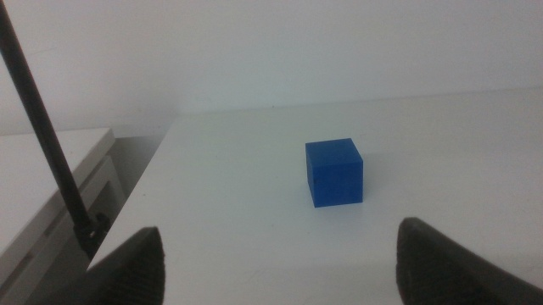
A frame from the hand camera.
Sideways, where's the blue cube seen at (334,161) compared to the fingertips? Right by 5.8 cm
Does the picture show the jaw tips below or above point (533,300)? Above
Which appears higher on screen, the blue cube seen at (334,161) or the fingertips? The blue cube seen at (334,161)
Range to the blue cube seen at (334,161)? 37.5 cm
